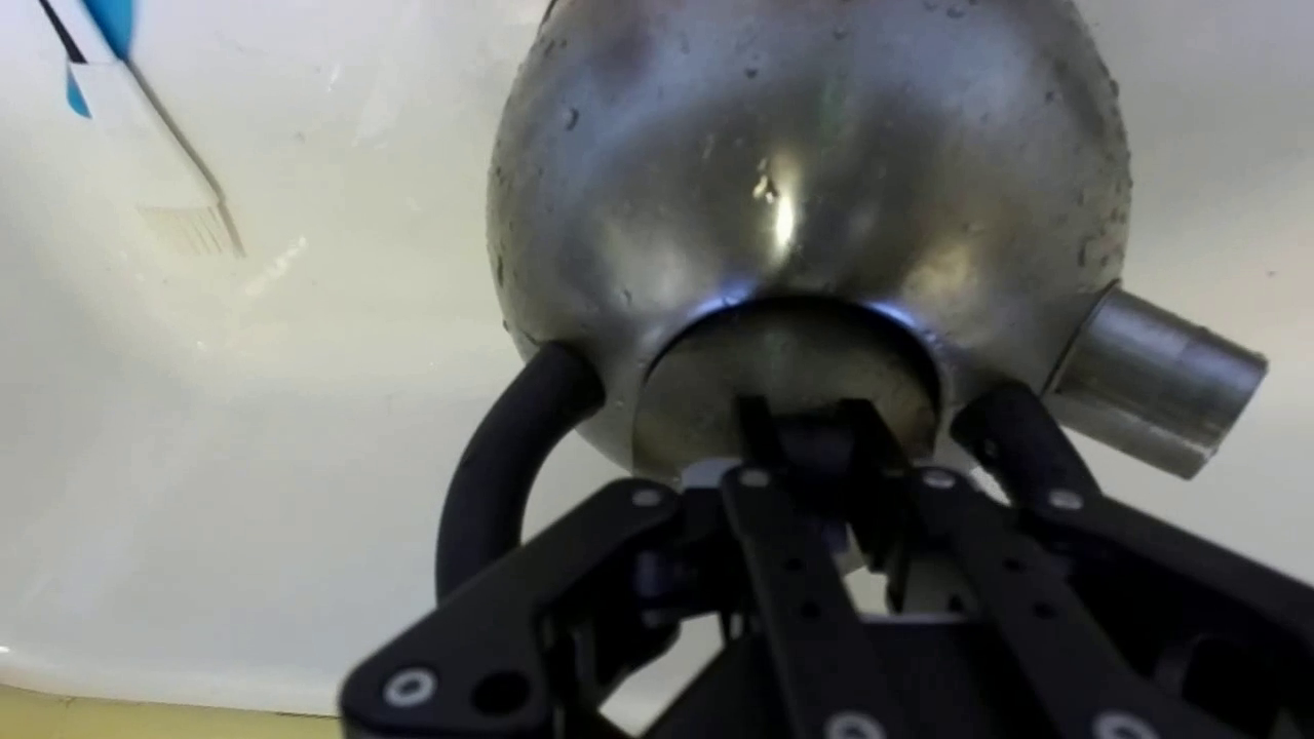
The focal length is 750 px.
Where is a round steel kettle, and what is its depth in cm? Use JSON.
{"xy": [809, 181], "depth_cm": 14.0}
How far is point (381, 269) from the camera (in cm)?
33.8
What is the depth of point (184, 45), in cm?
27.2
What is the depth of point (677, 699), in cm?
8.5
